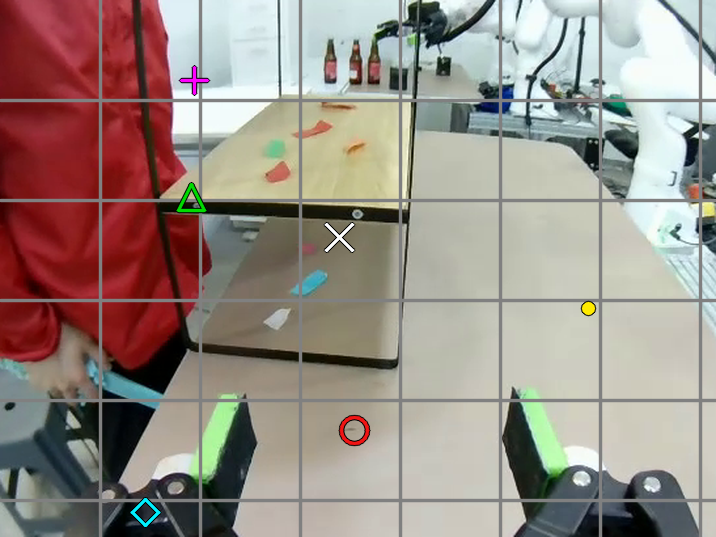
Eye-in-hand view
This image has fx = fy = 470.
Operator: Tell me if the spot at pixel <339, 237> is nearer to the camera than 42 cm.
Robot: no
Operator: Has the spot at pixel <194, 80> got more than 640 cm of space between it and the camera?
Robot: no
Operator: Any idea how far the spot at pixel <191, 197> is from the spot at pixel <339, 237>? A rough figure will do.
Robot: 31 cm
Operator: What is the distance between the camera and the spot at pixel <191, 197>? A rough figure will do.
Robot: 36 cm
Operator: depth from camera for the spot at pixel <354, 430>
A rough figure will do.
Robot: 37 cm
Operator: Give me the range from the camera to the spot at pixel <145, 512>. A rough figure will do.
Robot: 9 cm
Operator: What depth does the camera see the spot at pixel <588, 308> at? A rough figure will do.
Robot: 51 cm
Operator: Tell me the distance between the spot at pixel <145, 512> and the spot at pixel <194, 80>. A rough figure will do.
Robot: 299 cm
